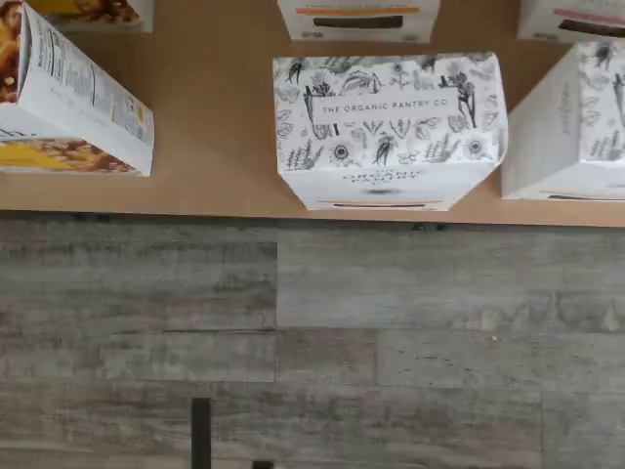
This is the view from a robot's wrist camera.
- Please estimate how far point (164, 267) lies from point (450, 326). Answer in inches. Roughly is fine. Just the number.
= 11
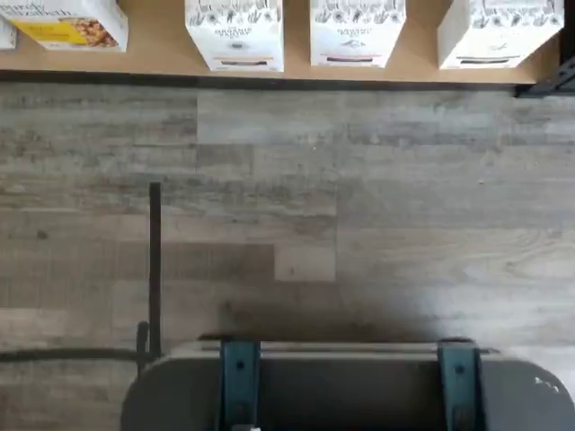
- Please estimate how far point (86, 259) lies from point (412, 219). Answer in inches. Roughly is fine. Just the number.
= 22
